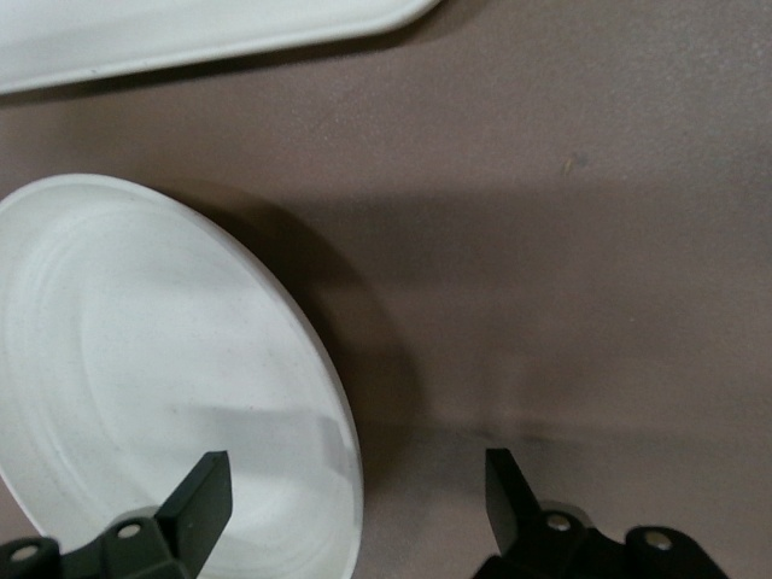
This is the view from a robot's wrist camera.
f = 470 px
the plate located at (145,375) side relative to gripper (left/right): Left
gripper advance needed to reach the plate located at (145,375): 1.8 in
